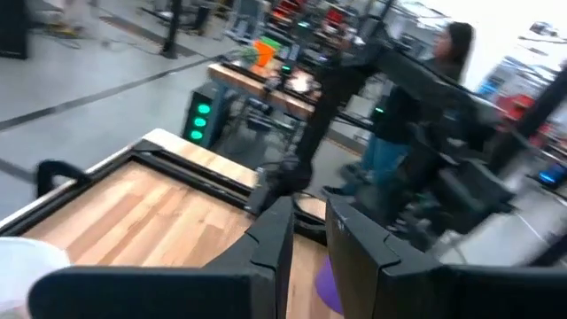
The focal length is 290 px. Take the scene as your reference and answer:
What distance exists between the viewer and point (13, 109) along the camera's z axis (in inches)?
79.26

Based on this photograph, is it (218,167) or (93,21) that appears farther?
(93,21)

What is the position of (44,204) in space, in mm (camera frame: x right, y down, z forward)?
(-422, 75, 498)

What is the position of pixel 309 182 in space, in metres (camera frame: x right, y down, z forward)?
(0.056, 0.047, 0.658)

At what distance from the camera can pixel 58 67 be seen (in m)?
2.737

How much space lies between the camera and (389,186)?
416 millimetres

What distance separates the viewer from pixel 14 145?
1.741 m

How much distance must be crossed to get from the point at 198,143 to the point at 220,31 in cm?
449.8

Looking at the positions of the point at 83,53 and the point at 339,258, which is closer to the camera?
the point at 339,258

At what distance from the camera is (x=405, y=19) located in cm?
453.9

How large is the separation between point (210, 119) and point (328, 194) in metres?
1.290

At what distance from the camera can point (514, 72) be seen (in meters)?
3.943

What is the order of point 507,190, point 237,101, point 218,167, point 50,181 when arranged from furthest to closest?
point 237,101
point 218,167
point 50,181
point 507,190

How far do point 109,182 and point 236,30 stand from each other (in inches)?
174.52

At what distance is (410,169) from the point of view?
39.9cm

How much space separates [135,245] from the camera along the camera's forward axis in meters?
0.516

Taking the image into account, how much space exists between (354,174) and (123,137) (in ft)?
7.274
